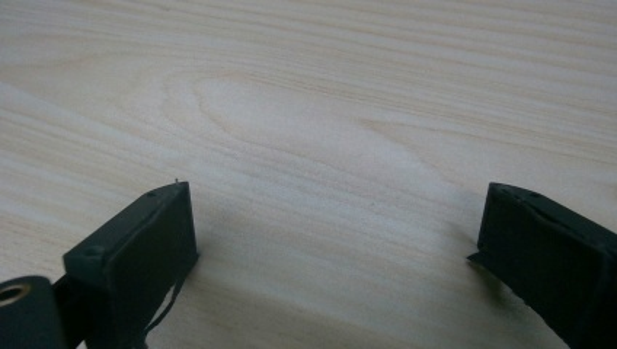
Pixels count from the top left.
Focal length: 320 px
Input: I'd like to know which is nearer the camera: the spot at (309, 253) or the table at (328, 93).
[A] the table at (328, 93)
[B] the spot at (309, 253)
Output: [B] the spot at (309, 253)
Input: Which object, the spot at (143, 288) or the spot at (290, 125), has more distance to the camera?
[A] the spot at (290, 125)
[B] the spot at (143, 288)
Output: [A] the spot at (290, 125)
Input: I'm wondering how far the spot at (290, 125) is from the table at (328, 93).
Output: 2.2 cm
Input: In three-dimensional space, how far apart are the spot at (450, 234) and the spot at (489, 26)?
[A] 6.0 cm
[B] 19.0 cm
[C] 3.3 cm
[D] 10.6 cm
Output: [D] 10.6 cm
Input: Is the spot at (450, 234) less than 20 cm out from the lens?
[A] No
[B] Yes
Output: [B] Yes
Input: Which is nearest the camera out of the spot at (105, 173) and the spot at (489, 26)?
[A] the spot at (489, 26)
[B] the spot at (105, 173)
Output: [B] the spot at (105, 173)
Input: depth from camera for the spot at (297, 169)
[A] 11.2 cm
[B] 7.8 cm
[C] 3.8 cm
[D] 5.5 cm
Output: [A] 11.2 cm
